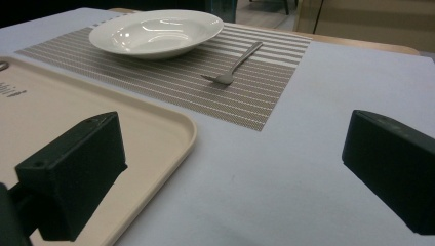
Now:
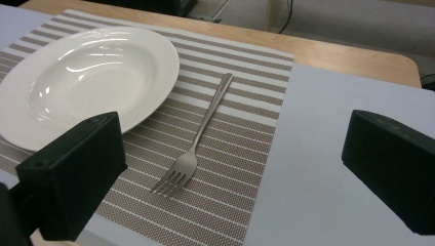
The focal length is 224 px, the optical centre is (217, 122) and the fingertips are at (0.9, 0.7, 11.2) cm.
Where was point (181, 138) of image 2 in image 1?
[220, 69]
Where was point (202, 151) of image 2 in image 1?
[237, 75]
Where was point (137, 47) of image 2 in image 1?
[193, 22]
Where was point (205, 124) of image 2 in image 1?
[239, 63]
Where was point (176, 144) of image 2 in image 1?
[216, 71]
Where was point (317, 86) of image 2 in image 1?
[331, 51]
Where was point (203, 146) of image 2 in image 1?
[238, 73]
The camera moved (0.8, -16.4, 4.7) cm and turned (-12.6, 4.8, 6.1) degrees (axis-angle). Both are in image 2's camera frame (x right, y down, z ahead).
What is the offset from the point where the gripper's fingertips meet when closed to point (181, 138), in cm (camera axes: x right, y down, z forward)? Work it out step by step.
Same point in image 1: (220, 69)
Lens distortion: small
Without the rotation = (220, 69) rotated by (12.6, -4.8, -6.1) degrees = (192, 14)
Shift in y = 14 - 138 = -124 px
Pixels from centre = 14 - 122 = -108 px
Depth = (focal length * move down - pixels from centre * move ahead) / shift = (224 * (-16.4) - (-108) * 4.7) / (-124) = (-3673.6 - (-507.6)) / (-124) = -3166 / (-124) = 25.5 cm
Right of the camera = (x - centre x) * depth / focal length = (181 - 217) * 25.5 / 224 = -4.1 cm
Down from the camera = (y - centre y) * depth / focal length = (138 - 122) * 25.5 / 224 = 1.8 cm
Offset = (right, down, depth) - fingertips = (-4.1, 1.8, 25.5) - (0.9, 0.7, 11.2) = (-5.0, 1.1, 14.3) cm
Between the fingers? no
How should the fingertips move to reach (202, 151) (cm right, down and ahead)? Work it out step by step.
Same point in image 1: (237, 75)
Lens distortion: small
Without the rotation = (237, 75) rotated by (12.6, -4.8, -6.1) degrees = (211, 19)
Shift in y = 19 - 151 = -132 px
Pixels from centre = 19 - 122 = -103 px
Depth = (focal length * move down - pixels from centre * move ahead) / shift = (224 * (-16.4) - (-103) * 4.7) / (-132) = (-3673.6 - (-484.1)) / (-132) = -3189.5 / (-132) = 24.2 cm
Right of the camera = (x - centre x) * depth / focal length = (202 - 217) * 24.2 / 224 = -1.6 cm
Down from the camera = (y - centre y) * depth / focal length = (151 - 122) * 24.2 / 224 = 3.1 cm
Offset = (right, down, depth) - fingertips = (-1.6, 3.1, 24.2) - (0.9, 0.7, 11.2) = (-2.5, 2.4, 13.0) cm
Between the fingers? no
